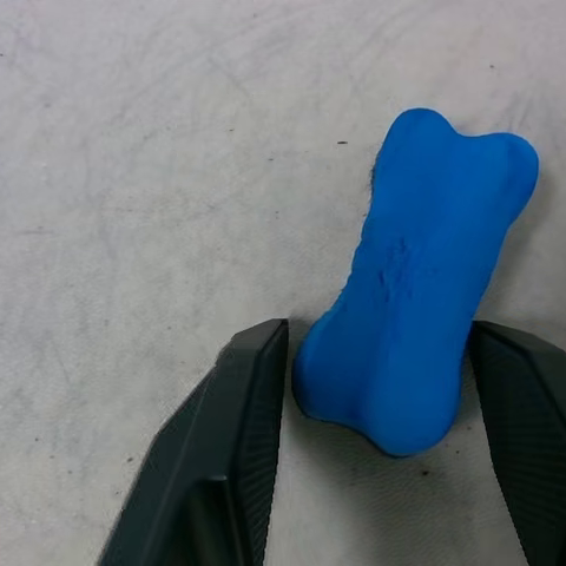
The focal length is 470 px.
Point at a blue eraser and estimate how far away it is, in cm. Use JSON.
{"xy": [380, 360], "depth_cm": 8.9}
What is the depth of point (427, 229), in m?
0.096
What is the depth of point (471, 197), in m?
0.096
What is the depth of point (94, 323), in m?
0.112
